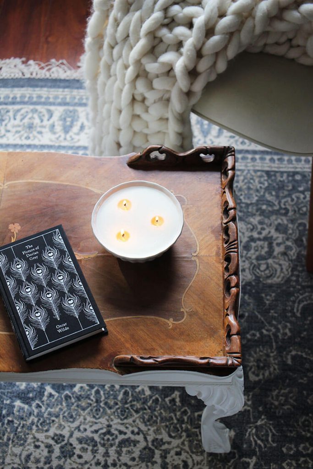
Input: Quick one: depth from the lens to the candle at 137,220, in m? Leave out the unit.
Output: 1.34
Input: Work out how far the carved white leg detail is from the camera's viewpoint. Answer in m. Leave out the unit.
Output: 1.37
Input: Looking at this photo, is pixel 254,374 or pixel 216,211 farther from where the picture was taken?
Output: pixel 254,374
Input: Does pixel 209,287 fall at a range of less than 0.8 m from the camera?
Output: no
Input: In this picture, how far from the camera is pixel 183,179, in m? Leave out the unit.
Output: 1.42
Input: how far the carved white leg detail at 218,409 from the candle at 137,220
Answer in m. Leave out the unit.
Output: 0.34
